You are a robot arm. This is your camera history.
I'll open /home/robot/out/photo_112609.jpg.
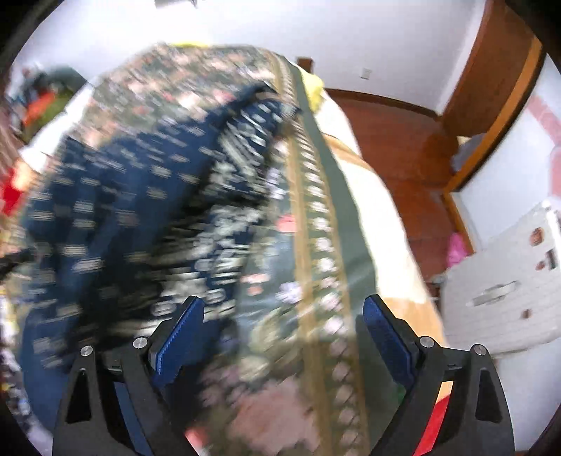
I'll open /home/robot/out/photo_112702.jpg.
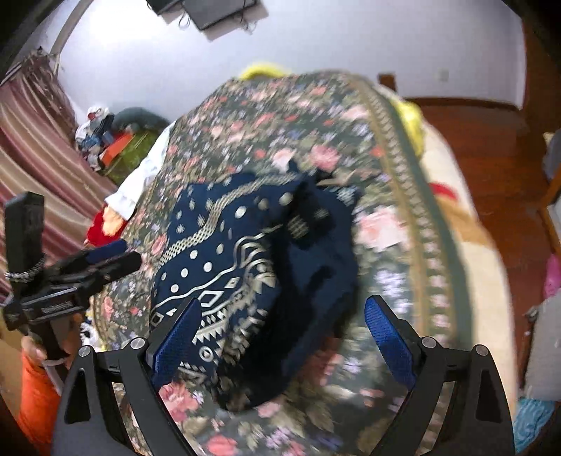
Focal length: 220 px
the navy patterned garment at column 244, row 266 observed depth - 5.9 in
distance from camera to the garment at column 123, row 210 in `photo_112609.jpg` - 4.7 in
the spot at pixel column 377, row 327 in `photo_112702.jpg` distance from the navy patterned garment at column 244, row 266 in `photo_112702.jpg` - 3.8 in
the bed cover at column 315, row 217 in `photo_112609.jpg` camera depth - 7.9 in
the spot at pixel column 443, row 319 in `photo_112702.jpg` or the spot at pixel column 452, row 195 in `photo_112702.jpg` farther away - The spot at pixel column 452, row 195 in `photo_112702.jpg`
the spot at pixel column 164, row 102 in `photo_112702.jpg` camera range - 50.4 in
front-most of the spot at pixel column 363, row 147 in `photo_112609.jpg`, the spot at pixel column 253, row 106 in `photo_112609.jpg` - The spot at pixel column 253, row 106 in `photo_112609.jpg`
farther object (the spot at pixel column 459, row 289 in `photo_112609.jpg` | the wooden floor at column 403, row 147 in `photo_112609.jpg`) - The wooden floor at column 403, row 147 in `photo_112609.jpg`
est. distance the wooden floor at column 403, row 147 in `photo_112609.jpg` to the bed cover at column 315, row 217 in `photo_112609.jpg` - 54.5 in
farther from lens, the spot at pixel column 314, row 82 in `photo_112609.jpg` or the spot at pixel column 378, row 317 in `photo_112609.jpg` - The spot at pixel column 314, row 82 in `photo_112609.jpg`
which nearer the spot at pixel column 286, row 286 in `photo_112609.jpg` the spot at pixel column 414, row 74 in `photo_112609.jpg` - The spot at pixel column 286, row 286 in `photo_112609.jpg`
